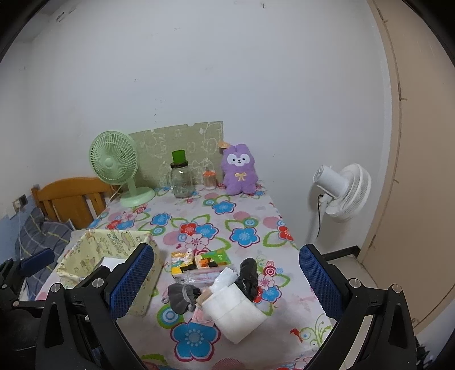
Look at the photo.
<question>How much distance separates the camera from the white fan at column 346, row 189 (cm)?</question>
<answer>64 centimeters</answer>
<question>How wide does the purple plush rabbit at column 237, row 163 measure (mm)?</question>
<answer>123 millimeters</answer>
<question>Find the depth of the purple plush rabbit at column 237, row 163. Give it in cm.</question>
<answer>69 centimeters</answer>
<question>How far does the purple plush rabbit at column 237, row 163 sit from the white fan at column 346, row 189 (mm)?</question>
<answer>496 millimeters</answer>
